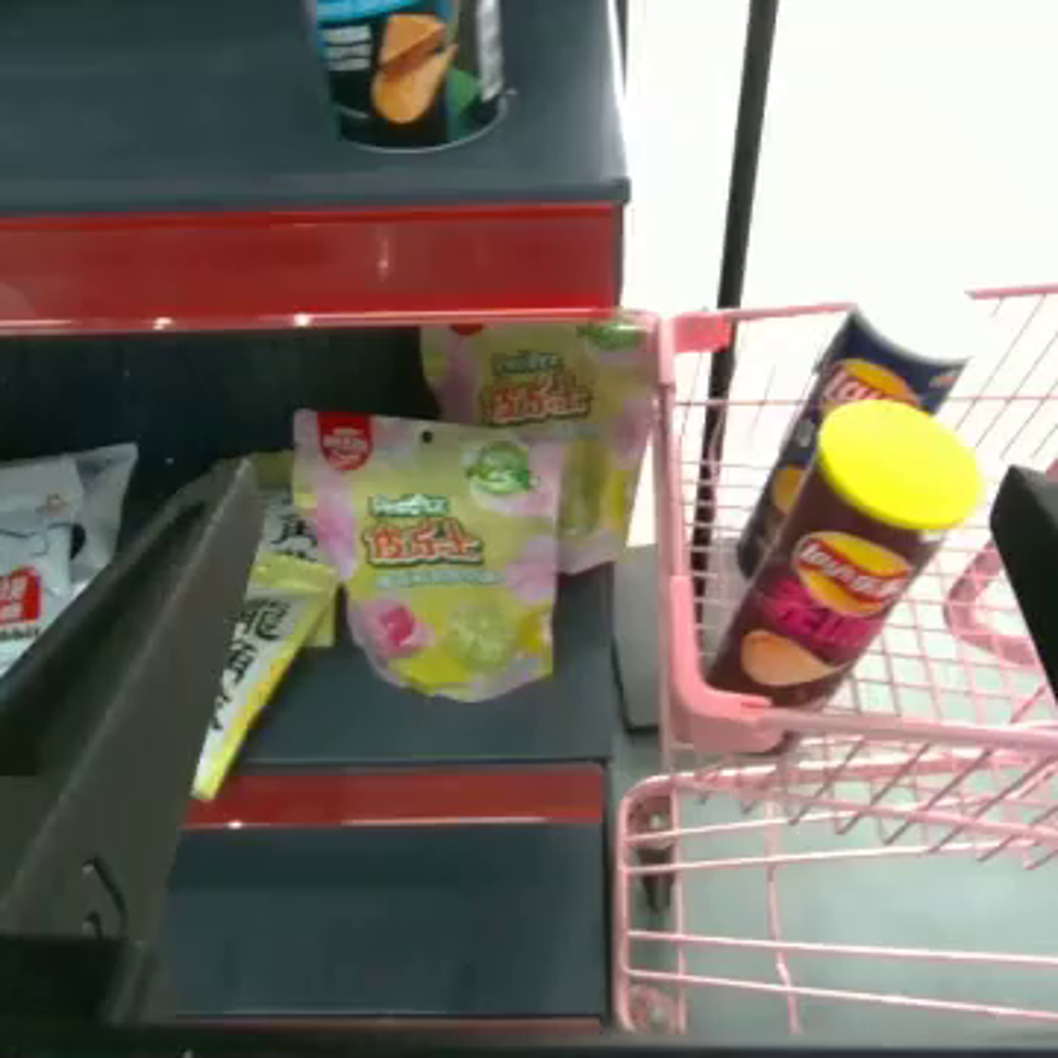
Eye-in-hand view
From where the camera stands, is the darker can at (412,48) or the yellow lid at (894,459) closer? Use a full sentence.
For the darker can at (412,48) versus the yellow lid at (894,459), closer to the camera is the darker can.
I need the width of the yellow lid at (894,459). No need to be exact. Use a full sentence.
To fit around the yellow lid at (894,459), the fingers should spread 7 cm.
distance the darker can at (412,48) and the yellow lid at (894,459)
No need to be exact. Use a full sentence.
Going straight from the darker can at (412,48) to the yellow lid at (894,459) covers 24 cm.
